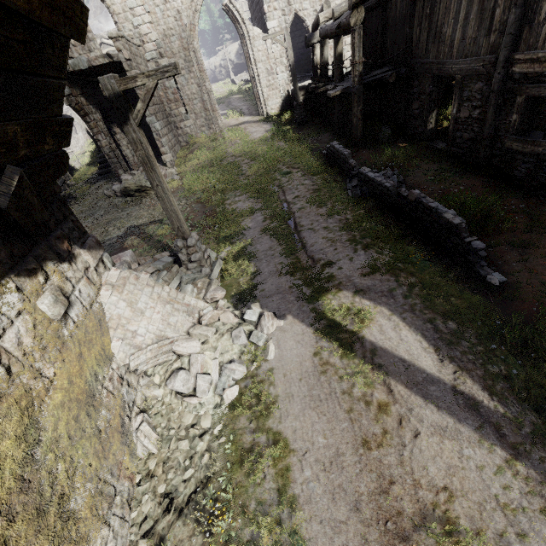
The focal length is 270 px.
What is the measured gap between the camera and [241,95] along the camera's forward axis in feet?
103

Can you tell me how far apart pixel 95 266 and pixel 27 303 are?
179cm

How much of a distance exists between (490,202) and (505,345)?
15.7ft

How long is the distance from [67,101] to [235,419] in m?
17.3

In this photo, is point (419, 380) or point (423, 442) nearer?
point (423, 442)

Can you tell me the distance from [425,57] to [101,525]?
14.8m

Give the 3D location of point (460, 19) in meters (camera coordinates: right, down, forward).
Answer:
(5.57, -7.55, 8.12)

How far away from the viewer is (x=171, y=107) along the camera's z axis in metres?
19.4

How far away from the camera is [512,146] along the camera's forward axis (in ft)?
24.1

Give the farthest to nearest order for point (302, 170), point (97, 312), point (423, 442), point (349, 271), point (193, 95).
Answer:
point (193, 95) > point (302, 170) > point (349, 271) > point (97, 312) > point (423, 442)

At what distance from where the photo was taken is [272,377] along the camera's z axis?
4723 mm

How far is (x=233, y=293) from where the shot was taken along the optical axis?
6809 mm

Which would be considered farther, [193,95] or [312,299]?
[193,95]

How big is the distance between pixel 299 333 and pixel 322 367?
0.86 meters

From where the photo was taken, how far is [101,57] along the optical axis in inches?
544

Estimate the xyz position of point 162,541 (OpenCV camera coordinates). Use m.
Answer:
(-1.45, 3.51, 3.57)

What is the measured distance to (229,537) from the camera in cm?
341

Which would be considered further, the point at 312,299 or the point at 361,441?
the point at 312,299

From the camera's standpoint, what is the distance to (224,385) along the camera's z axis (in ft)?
15.8

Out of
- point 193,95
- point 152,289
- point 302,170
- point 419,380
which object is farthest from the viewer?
point 193,95

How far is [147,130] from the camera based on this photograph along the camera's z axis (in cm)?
1997

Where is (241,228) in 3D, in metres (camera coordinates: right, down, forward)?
(-1.06, -1.48, 9.01)

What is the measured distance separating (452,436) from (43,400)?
5.04 metres
